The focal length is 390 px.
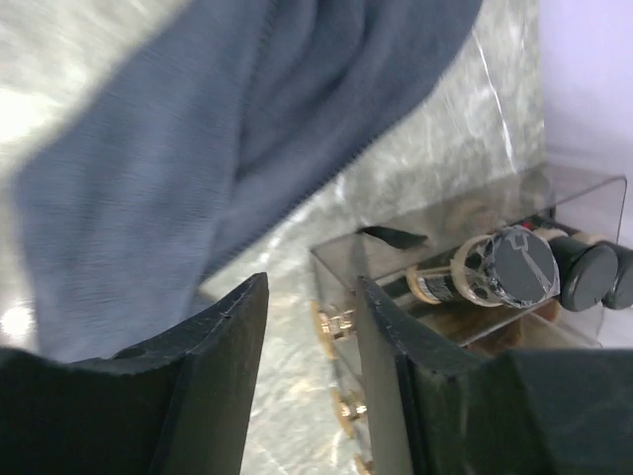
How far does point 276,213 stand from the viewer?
0.771ft

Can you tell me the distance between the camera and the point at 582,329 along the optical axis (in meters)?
0.328

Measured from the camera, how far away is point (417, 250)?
0.240m

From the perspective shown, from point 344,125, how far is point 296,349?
0.164 meters

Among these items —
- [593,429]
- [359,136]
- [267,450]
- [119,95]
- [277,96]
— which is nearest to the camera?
[593,429]

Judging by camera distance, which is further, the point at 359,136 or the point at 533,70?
the point at 533,70

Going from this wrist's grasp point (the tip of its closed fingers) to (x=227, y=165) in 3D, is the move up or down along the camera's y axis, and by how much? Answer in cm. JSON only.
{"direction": "up", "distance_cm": 5.4}

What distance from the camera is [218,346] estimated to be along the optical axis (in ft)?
0.274

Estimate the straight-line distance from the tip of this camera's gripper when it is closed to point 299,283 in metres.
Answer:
0.118

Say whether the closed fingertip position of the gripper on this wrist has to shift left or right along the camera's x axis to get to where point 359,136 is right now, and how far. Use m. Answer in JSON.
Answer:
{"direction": "right", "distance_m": 0.026}

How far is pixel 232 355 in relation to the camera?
96 millimetres

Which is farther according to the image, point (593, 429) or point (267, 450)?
point (267, 450)

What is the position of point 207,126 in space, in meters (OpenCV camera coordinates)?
(-0.057, -0.053, 0.190)

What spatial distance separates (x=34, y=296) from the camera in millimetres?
191

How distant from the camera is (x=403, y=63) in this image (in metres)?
0.221

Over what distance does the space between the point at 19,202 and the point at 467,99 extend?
0.877 feet

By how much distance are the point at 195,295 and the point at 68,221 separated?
0.263 feet

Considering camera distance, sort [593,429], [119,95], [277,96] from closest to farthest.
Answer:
[593,429] < [119,95] < [277,96]

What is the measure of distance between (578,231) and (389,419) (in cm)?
26.1

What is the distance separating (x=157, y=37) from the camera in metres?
0.178

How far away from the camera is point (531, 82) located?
286 millimetres

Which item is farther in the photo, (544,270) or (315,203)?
(315,203)

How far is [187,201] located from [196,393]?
141 millimetres

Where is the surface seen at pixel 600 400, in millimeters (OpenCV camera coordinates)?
(22, 13, 31)

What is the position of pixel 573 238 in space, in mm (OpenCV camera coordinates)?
(147, 2, 227)

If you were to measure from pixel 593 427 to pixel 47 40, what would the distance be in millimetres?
224

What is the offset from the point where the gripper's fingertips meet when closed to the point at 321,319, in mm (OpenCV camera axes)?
(4, 33, 88)
